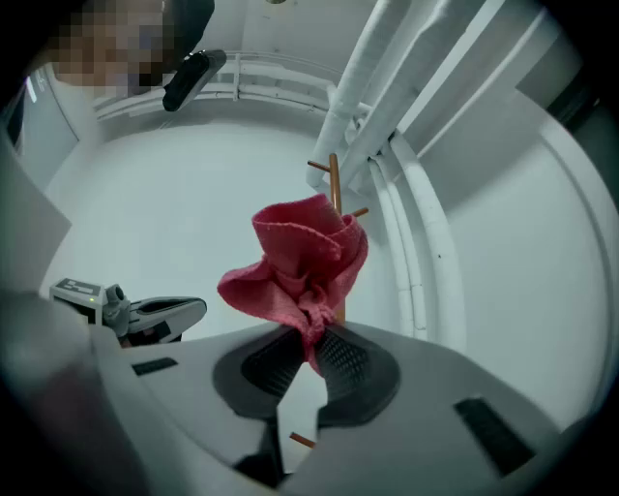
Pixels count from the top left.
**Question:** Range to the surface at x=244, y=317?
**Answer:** 53.9 cm

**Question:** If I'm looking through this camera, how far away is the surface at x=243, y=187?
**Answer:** 78.2 cm

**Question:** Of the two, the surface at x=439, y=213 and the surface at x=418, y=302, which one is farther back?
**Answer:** The surface at x=418, y=302

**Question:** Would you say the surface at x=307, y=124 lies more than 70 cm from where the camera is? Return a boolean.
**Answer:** True

